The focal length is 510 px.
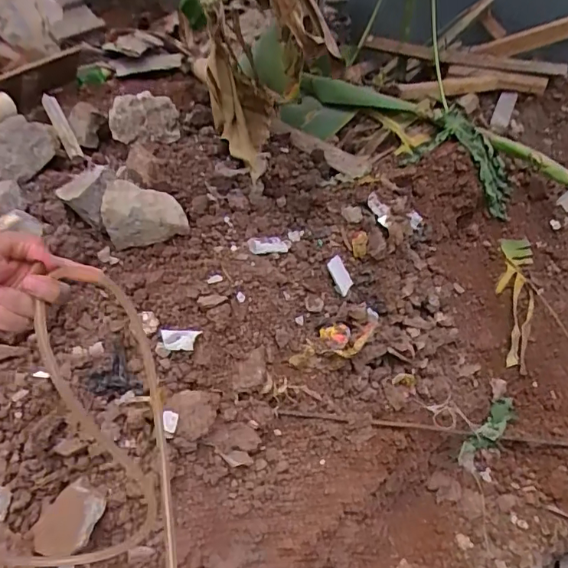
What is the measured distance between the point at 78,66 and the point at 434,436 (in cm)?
190.5

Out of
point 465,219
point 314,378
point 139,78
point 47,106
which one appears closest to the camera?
point 314,378

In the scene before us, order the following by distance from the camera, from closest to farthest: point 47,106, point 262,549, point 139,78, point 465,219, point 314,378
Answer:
point 262,549, point 314,378, point 465,219, point 47,106, point 139,78

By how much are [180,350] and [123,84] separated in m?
1.447

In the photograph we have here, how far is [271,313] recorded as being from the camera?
1.108 m

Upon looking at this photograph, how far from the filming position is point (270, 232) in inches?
47.66

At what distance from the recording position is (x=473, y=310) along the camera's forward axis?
1.419 meters

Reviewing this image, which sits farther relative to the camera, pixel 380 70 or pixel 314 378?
pixel 380 70

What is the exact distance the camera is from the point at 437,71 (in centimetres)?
156.5

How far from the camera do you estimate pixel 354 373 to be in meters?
1.163

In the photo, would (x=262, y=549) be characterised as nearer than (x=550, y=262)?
Yes

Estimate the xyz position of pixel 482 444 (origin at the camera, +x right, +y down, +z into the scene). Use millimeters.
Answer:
(538, 434, 1370)

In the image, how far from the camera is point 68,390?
918 mm

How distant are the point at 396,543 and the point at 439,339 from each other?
512 millimetres

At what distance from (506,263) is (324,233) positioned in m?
0.600

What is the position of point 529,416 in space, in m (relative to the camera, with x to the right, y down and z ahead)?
(0.684, 0.370, 1.412)

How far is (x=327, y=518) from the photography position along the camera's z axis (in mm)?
1024

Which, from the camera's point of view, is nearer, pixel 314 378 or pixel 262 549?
pixel 262 549

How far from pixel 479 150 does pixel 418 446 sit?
0.852 meters

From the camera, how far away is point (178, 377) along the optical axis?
100.8 centimetres

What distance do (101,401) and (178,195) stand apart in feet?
1.810

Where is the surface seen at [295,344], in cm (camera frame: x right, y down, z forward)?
(2.4, 13.4, 111.3)

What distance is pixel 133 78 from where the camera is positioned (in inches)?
80.21
